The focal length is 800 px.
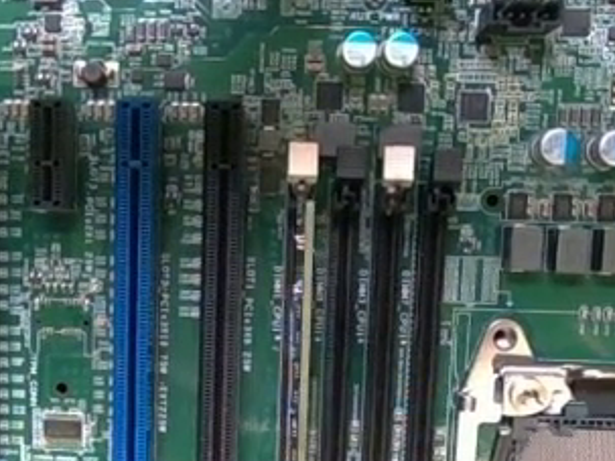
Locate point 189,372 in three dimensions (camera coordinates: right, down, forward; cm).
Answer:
(-2.9, 3.5, 19.4)

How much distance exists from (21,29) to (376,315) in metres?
0.109

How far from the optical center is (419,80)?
19.4 cm

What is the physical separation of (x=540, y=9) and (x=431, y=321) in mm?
74

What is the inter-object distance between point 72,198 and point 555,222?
0.374 ft

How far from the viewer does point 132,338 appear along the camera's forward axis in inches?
7.32

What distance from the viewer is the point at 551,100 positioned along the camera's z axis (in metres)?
0.194

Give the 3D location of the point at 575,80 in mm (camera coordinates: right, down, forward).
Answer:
(61, -34, 195)

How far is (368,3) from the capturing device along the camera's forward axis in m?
0.193

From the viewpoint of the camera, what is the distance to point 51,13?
7.50 inches

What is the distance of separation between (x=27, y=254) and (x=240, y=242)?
0.175ft

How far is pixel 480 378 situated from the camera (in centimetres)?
19.4

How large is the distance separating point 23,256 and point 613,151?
140 millimetres

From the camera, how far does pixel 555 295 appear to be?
0.640ft

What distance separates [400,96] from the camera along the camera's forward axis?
193mm

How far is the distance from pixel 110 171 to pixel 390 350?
0.080 metres

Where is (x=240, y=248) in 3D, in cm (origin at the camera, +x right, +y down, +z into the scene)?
(-1.6, 0.4, 18.9)

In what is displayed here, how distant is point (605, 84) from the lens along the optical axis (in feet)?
0.639
